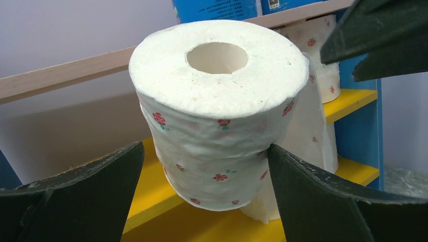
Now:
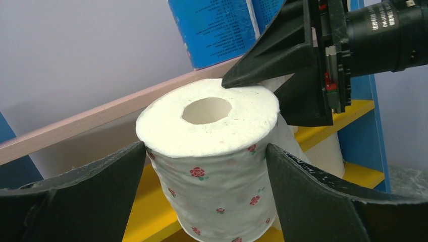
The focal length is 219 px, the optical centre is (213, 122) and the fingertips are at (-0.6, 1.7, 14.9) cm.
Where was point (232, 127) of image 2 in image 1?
[221, 88]
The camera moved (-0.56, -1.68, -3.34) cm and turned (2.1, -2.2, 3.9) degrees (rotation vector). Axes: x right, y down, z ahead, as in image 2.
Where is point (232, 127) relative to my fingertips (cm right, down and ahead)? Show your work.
In image 1: (221, 88)
Lens distortion: small
Corrected for the turn = (221, 88) rotated by (-2.1, 2.2, -3.9) degrees = (227, 95)
Disparity in y = 95 - 127 = -32 px
Pixels from centre = 95 - 122 = -27 px
Depth = (focal length * move down - pixels from centre * move ahead) / disparity = (219 * (-1.68) - (-27) * (-3.34)) / (-32) = (-367.92 - 90.18) / (-32) = -458.1 / (-32) = 14.3 cm
Right of the camera = (x - centre x) * depth / focal length = (232 - 213) * 14.3 / 219 = 1.2 cm
Down from the camera = (y - centre y) * depth / focal length = (127 - 122) * 14.3 / 219 = 0.3 cm
Offset = (right, down, depth) - fingertips = (1.2, 0.3, 14.3) - (-0.6, 1.7, 14.9) = (1.8, -1.4, -0.6) cm
Between the fingers? maybe
